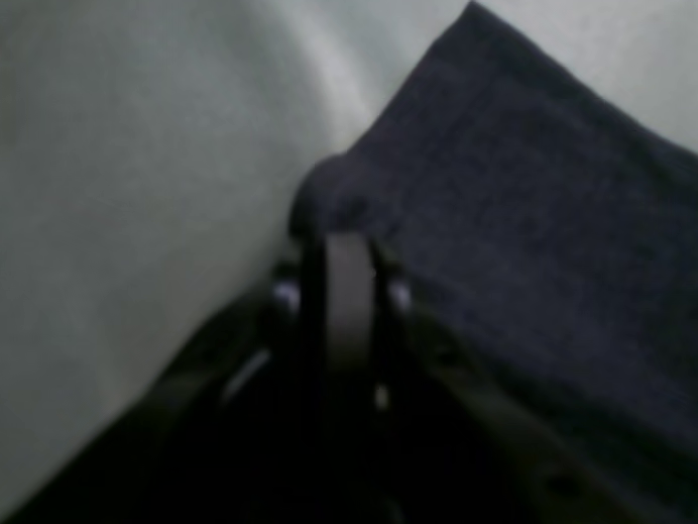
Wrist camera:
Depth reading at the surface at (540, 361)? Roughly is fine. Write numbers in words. one hundred sixty-three millimetres
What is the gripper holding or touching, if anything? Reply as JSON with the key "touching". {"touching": "dark fabric"}
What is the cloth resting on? The cloth is lying on a pale, smooth grey-green surface.
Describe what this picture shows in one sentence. A blurry, dim close-up shows a black gripper at a piece of dark navy fabric on a pale grey-green surface.
